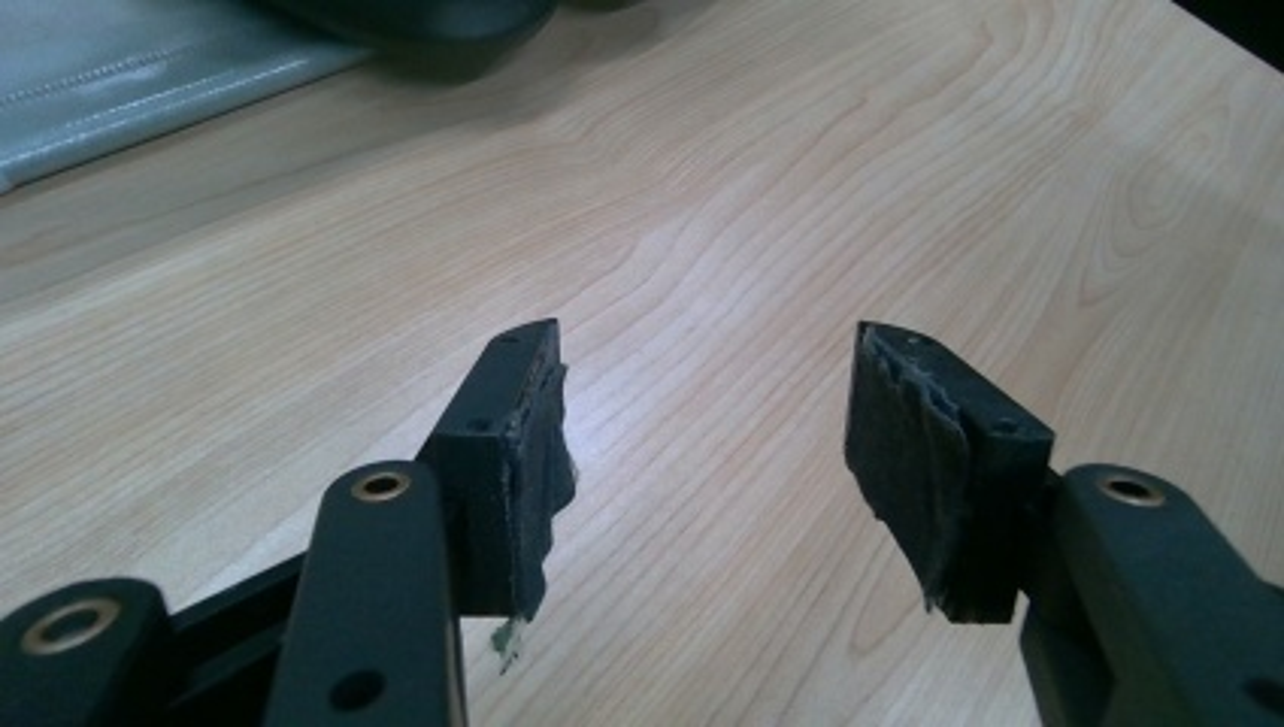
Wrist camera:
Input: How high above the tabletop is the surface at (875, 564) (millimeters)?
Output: 0
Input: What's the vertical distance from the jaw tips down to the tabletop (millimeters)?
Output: 75
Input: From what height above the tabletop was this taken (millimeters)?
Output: 166
